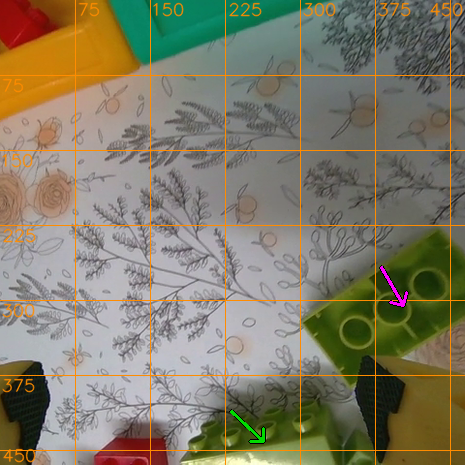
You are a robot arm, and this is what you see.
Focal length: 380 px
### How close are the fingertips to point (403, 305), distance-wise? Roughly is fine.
94 millimetres.

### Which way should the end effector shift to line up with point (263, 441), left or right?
Right.

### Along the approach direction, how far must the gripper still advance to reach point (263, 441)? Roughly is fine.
32 millimetres.

